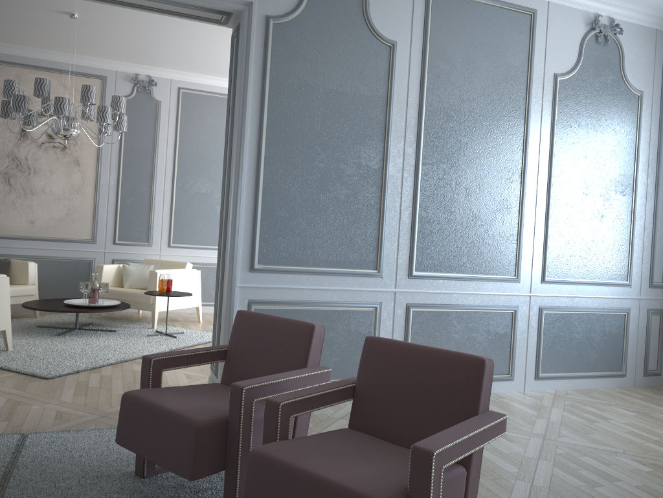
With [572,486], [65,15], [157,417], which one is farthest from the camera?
[65,15]

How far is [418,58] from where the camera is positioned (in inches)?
140

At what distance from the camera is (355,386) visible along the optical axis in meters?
1.97

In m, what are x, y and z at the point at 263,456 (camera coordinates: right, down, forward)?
(-0.18, 0.59, 1.55)

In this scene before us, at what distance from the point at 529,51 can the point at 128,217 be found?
179 inches

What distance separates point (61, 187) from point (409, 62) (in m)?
4.32

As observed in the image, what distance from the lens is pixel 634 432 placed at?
3142 millimetres

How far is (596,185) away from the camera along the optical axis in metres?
4.09

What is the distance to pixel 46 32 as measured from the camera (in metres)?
5.45

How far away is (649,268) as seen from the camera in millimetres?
4290

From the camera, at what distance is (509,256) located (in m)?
3.84

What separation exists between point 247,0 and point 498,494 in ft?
8.97

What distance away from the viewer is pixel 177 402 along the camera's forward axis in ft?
6.44

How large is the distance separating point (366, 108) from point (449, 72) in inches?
25.2

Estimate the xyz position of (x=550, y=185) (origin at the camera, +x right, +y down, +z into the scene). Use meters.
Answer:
(1.50, -0.36, 3.93)

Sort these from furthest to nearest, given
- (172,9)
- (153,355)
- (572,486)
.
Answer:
(172,9)
(572,486)
(153,355)

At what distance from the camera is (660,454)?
111 inches

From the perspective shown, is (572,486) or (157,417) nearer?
(157,417)

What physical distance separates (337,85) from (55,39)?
3.72 metres

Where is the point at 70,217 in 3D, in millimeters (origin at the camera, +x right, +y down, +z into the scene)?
(-2821, -231, 6214)

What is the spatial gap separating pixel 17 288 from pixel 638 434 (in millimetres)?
5139

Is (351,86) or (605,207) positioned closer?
(351,86)

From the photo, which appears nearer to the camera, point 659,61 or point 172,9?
point 172,9
